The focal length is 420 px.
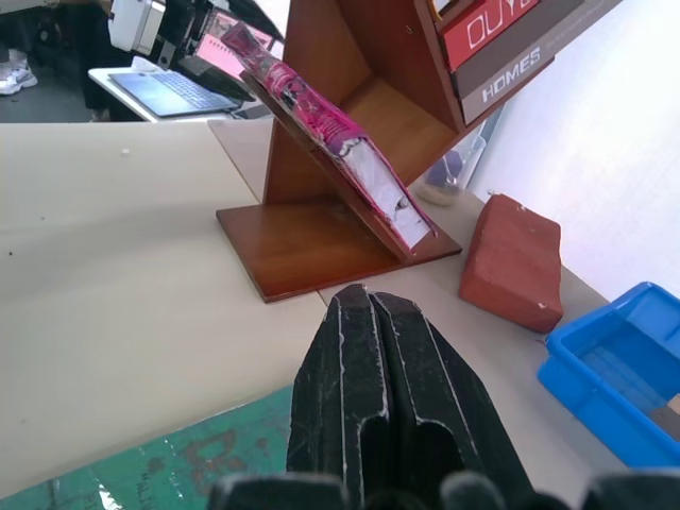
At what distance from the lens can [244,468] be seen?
28.7cm

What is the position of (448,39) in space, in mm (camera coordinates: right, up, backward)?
(90, 171, -329)

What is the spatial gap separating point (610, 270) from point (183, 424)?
850 mm

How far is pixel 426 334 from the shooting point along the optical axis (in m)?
0.072

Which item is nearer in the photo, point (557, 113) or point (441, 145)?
point (441, 145)

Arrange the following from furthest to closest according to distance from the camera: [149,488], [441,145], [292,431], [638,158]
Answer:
1. [638,158]
2. [441,145]
3. [149,488]
4. [292,431]

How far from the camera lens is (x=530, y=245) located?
56.8 centimetres

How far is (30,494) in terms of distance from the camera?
0.813 ft

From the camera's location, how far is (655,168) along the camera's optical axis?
2.466 feet

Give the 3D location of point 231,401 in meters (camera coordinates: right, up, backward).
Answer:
(-0.085, -0.118, -0.342)

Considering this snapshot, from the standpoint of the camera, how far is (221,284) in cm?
44.2

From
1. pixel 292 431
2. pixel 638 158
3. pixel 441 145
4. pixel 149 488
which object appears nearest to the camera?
pixel 292 431

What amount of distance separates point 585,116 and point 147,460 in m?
0.914

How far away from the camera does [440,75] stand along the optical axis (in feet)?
1.168

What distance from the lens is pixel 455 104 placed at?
0.390 m

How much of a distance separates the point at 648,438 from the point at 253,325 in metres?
0.356

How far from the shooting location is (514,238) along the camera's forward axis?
0.573 m

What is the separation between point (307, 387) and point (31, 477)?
1.015ft

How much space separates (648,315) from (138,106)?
3.630 feet

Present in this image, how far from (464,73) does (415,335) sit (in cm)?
35.4

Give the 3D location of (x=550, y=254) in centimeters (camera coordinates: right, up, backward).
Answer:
(29.2, 0.2, -56.5)

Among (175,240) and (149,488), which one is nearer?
(149,488)
